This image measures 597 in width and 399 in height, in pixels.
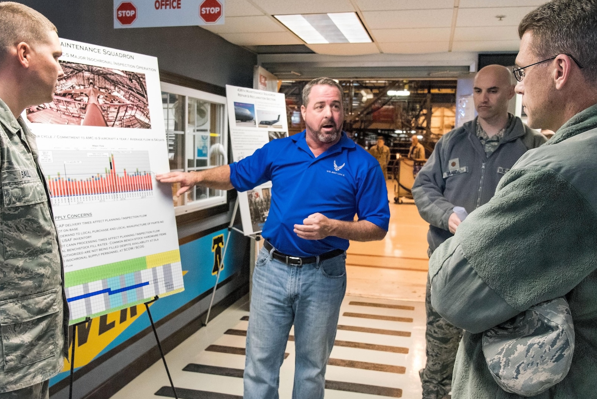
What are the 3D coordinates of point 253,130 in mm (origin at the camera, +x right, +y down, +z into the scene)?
(-368, -554, 4382)

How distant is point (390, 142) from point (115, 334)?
17.7 m

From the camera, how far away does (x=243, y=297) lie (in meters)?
5.50

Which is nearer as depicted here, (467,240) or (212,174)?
(467,240)

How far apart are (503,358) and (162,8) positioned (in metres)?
2.15

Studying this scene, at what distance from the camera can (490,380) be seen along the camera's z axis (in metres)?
1.02

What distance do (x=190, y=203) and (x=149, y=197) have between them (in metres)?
2.36

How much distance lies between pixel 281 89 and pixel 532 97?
44.3 feet

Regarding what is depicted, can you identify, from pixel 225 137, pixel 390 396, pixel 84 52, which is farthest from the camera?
pixel 225 137

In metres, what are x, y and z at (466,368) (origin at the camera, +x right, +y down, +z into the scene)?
(0.33, 0.34, 1.09)

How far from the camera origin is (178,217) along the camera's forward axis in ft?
13.5

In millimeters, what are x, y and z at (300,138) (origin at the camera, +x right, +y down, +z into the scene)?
(9, -274, 2453)

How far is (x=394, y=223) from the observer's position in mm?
10681

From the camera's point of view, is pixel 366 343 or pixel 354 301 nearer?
pixel 366 343

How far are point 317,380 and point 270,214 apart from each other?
0.75m

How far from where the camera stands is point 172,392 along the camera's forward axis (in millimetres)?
3253

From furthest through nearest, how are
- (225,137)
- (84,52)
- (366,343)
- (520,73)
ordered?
(225,137)
(366,343)
(84,52)
(520,73)

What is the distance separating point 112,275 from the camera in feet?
6.68

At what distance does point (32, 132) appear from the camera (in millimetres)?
1681

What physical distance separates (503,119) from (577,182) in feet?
5.84

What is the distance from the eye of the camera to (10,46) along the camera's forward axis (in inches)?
52.3

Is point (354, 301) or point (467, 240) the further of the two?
point (354, 301)

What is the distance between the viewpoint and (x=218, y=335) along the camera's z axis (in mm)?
4389
